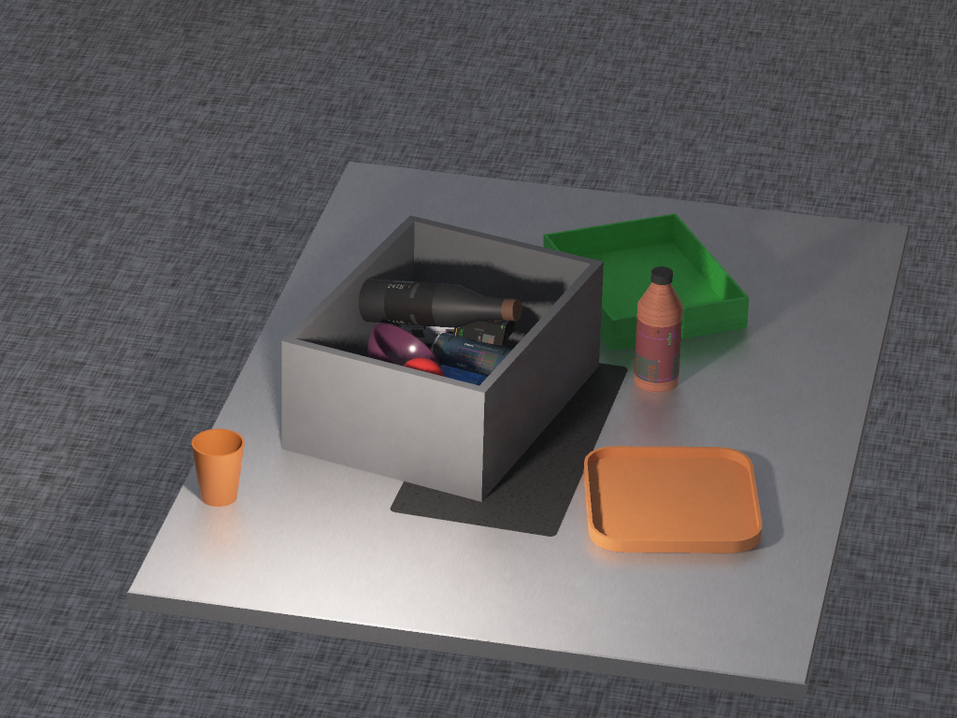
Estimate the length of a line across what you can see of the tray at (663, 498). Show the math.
Physical span ≈ 23.1 cm
Endpoints: (586, 498), (758, 500)
Span in pixels = √((758 − 586)² + (500 − 498)²) = 172 px
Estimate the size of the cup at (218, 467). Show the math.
Physical span ≈ 10.3 cm
Endpoints: (218, 429), (218, 506)
Span in pixels = 506 − 429 = 77 px
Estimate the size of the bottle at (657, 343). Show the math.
Physical span ≈ 18.5 cm
Endpoints: (655, 392), (662, 267)
Span in pixels = √((662 − 655)² + (392 − 267)²) = 125 px
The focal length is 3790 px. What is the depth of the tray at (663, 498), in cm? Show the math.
Depth = focal length × physical span / span in pixels = 3790 × 23.1 / 172 = 509.0 cm
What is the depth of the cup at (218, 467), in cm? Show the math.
Depth = focal length × physical span / span in pixels = 3790 × 10.3 / 77 = 507.0 cm
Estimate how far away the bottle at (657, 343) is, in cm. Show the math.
Depth = focal length × physical span / span in pixels = 3790 × 18.5 / 125 = 560.9 cm
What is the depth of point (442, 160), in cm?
738.4
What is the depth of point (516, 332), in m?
5.407
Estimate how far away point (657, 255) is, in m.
5.671
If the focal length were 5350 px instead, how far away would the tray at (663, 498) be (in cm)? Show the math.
Depth = focal length × physical span / span in pixels = 5350 × 23.1 / 172 = 718.5 cm
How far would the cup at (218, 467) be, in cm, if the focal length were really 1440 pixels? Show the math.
Depth = focal length × physical span / span in pixels = 1440 × 10.3 / 77 = 192.6 cm
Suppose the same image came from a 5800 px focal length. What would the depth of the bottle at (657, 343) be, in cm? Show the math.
Depth = focal length × physical span / span in pixels = 5800 × 18.5 / 125 = 858.4 cm
